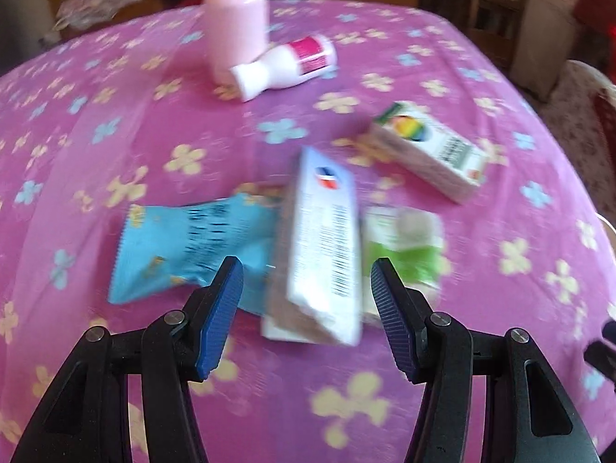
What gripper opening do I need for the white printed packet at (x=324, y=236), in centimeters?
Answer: Maybe 5.2 cm.
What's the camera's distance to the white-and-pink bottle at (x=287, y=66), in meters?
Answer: 0.269 m or so.
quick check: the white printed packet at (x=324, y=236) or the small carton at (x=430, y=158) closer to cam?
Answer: Looks like the white printed packet.
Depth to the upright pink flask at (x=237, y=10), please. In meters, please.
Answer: Its depth is about 0.228 m.
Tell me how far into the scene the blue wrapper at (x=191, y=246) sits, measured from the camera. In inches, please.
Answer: About 6.6 in from the camera.
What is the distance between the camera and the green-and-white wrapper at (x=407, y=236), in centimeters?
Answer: It's 17.6 cm away.
